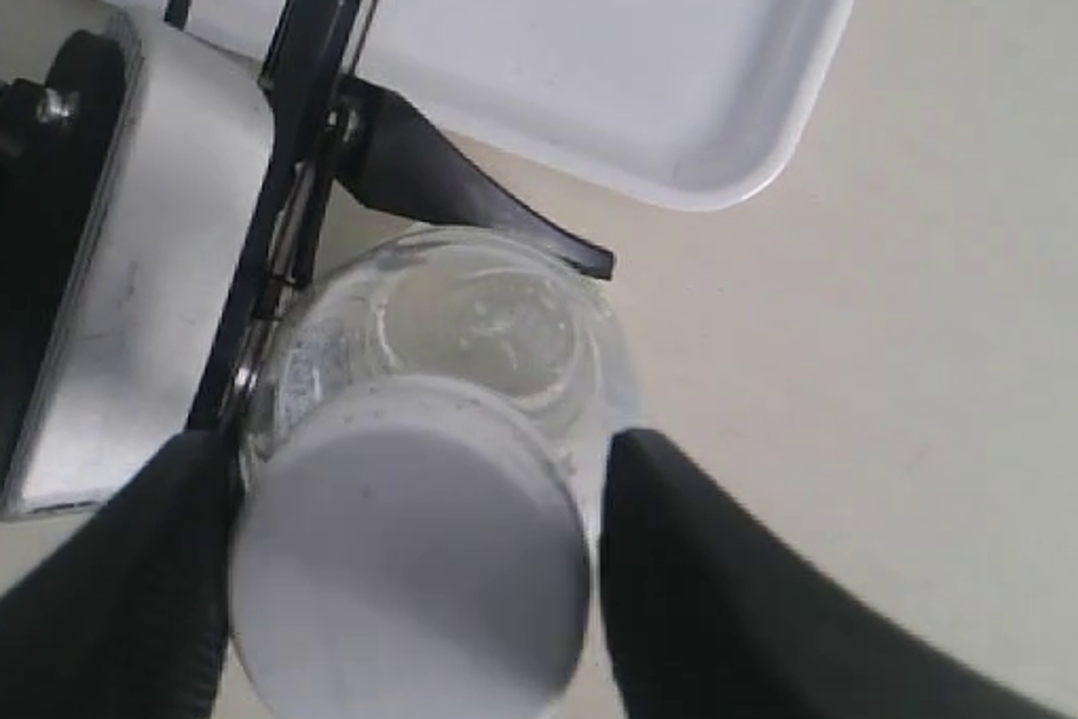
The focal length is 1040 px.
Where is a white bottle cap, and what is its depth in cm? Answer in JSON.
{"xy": [409, 576], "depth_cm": 11.0}
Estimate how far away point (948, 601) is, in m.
0.326
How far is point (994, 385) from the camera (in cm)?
32.1
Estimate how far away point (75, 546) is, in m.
0.090
